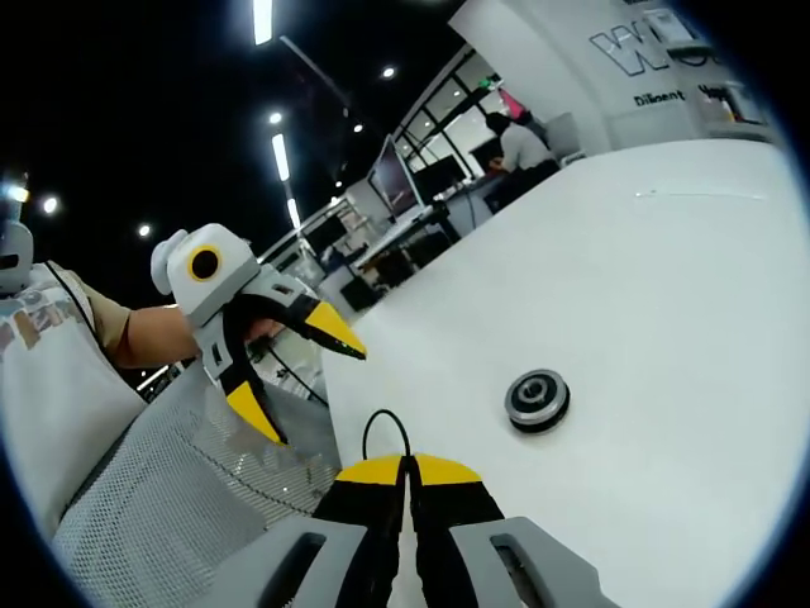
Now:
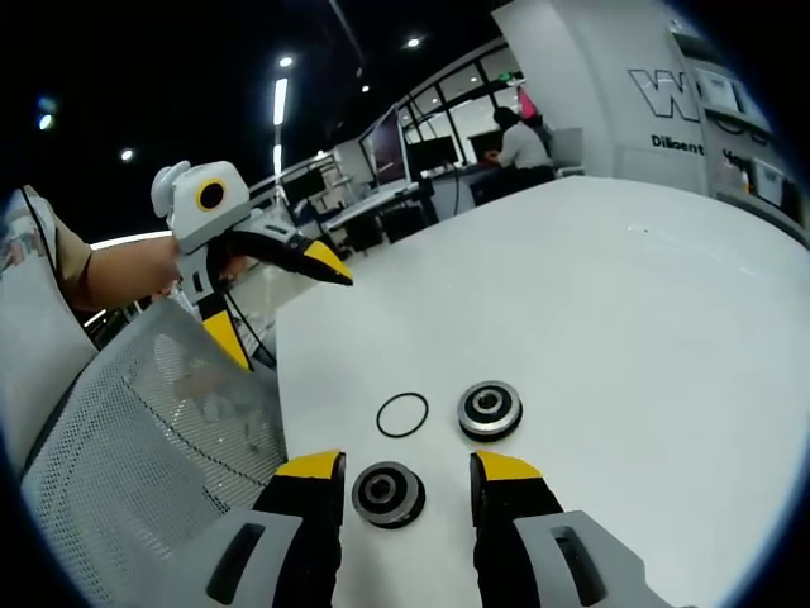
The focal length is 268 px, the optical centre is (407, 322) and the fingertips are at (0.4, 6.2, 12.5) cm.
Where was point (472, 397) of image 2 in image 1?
[517, 389]
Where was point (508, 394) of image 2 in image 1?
[552, 379]
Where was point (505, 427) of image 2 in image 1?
[554, 412]
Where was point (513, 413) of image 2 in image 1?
[560, 397]
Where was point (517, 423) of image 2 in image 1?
[566, 406]
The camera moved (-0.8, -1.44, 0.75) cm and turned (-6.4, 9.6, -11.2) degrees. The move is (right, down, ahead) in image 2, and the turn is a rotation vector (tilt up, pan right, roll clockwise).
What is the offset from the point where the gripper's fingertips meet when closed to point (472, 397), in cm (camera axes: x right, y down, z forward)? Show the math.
In image 1: (517, 389)
Lens distortion: too large to triangulate
Depth by eye: about 17.4 cm
Right of the camera: about 4.4 cm
Down from the camera: about 5.1 cm
From the fingertips = (right, down, depth) - fingertips = (4.4, 5.1, 17.4) - (0.4, 6.2, 12.5) = (4.0, -1.1, 4.9) cm
Would closing now pinch that exact spot? no
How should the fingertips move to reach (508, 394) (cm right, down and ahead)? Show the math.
In image 1: (552, 379)
Lens distortion: too large to triangulate
Depth by eye: about 16.4 cm
Right of the camera: about 6.6 cm
Down from the camera: about 4.8 cm
From the fingertips = (right, down, depth) - fingertips = (6.6, 4.8, 16.4) - (0.4, 6.2, 12.5) = (6.2, -1.4, 3.9) cm
Would closing now pinch that exact spot? no
